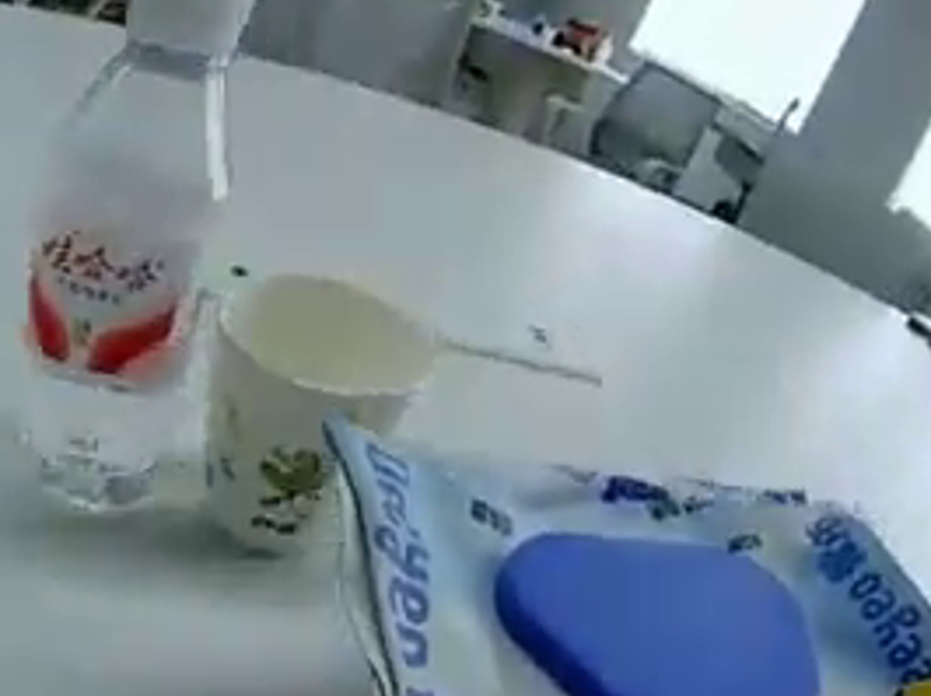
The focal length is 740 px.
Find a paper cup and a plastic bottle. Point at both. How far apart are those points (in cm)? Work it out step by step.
Paper cup: pixel (313, 351), depth ≈ 24.2 cm
Plastic bottle: pixel (134, 190), depth ≈ 17.5 cm
Offset in the image plane ≈ 5.4 cm
Depth offset = 24.2 − 17.5 = 6.7 cm
Straight-line distance = √(offset in the image plane² + depth offset²) = √(5.4² + 6.7²) = 8.6 cm
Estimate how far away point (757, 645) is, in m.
0.180
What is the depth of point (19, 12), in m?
0.742
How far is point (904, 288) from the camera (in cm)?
218.7
